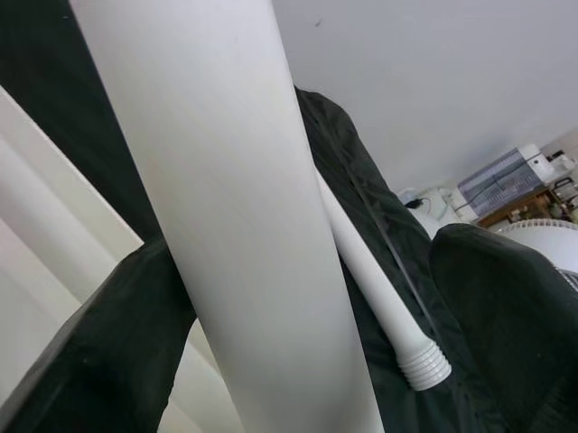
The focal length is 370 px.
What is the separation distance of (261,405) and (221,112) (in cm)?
6.4

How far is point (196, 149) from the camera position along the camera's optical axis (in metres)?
0.064

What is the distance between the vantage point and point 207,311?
76mm

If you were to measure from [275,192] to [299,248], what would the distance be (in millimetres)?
13

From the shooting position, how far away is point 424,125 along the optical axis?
0.847m

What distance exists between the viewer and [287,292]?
7.3 cm

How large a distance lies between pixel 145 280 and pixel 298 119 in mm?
42

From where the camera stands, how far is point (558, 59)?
0.843m

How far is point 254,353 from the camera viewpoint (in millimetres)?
77

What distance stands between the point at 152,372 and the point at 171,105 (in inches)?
1.85

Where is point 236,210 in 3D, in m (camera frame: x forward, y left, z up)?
(0.067, 0.010, 0.001)

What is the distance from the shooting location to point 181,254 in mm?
72

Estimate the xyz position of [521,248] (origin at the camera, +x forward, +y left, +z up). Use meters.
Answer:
(0.071, -0.046, -0.006)

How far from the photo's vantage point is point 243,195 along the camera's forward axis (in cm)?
6.7

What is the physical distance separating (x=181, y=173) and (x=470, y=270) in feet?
0.208

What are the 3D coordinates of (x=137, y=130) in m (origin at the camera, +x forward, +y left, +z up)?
(0.064, 0.026, 0.015)

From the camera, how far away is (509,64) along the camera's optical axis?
0.805 meters

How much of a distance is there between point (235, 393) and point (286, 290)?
0.031m
